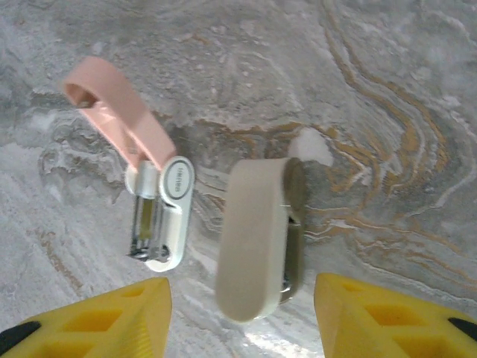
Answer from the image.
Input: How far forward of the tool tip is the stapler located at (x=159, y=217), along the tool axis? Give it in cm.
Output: 6.2 cm
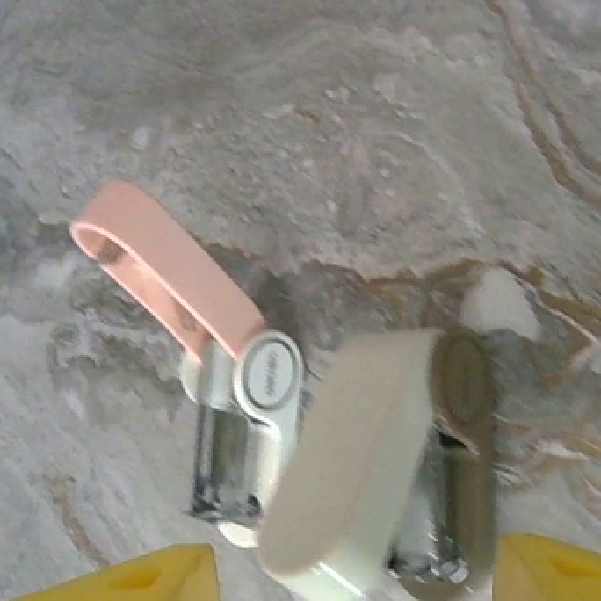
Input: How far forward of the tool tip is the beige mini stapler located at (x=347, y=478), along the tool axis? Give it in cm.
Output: 3.9 cm
